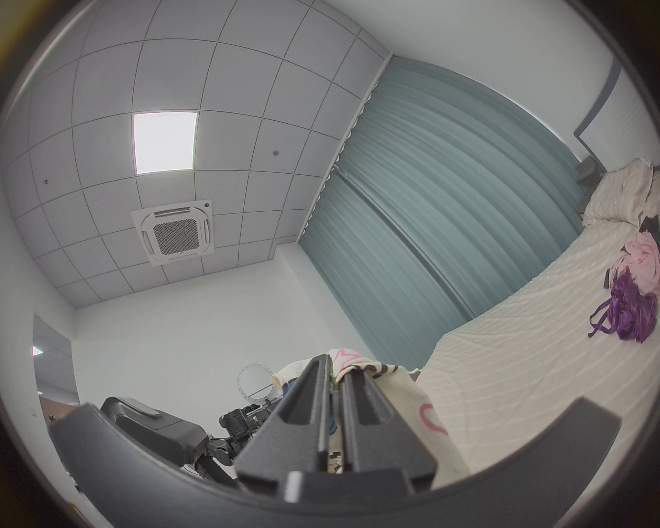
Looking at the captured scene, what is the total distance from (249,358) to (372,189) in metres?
2.77

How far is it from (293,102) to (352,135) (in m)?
0.92

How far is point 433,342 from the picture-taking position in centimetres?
178.0

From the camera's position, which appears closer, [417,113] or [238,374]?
[417,113]

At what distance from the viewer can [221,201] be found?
189.8 centimetres

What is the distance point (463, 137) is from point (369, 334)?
2673 millimetres

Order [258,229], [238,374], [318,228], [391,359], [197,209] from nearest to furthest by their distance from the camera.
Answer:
[197,209] → [238,374] → [391,359] → [258,229] → [318,228]

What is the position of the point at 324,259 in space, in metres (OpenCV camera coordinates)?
(-0.080, -0.084, 2.988)

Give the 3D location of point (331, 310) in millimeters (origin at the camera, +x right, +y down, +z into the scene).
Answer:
(39, 731, 2790)

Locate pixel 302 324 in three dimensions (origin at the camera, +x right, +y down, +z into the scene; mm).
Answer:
(-441, 993, 2832)

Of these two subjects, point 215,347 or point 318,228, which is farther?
point 318,228

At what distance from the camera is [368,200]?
2106 mm

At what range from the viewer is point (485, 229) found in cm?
123.0

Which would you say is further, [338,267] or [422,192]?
[338,267]

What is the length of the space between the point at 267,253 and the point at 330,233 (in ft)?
4.36

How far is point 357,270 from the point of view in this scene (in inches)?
97.21

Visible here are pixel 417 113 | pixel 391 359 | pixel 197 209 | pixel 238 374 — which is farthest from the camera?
pixel 391 359

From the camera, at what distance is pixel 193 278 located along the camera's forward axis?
254.6 centimetres

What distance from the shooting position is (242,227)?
241.7 cm

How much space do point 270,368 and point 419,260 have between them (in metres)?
2.39

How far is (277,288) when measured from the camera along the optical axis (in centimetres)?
309.7

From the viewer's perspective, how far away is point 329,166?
2409 millimetres

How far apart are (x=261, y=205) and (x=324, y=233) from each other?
3.499 ft
